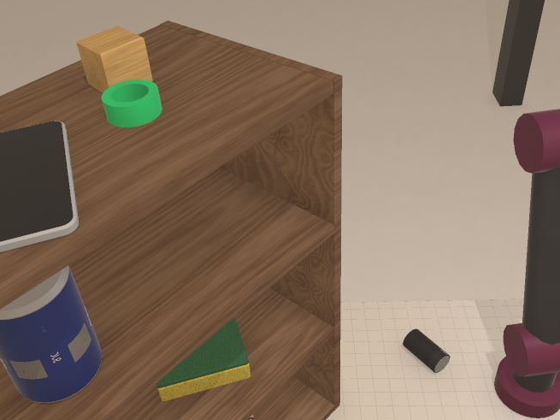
Input: What's the distance to the phone at (20, 190) from the camera position?
[A] 63 centimeters
[B] 27 centimeters
[C] 41 centimeters
Output: C
Input: Find the depth of the sponge at (209, 365).
[A] 66 centimeters
[B] 105 centimeters
Output: A
Input: Distance from the spot at pixel (93, 127) to the phone at (20, 190)?
[A] 19 centimeters
[B] 10 centimeters
[C] 35 centimeters
Output: B
Input: I'd like to know how much farther the spot at pixel (512, 343) is than the block at (114, 58) from where the camera is.
[A] 51 centimeters
[B] 93 centimeters
[C] 16 centimeters
[D] 28 centimeters
Output: D
Input: Answer this for the image: the spot at pixel (93, 127) closer to the camera than the spot at pixel (113, 267)?
[A] No
[B] Yes
Output: B
Input: closest to cam between the spot at pixel (54, 137) and the spot at pixel (327, 400)?
[A] the spot at pixel (327, 400)
[B] the spot at pixel (54, 137)
Output: B
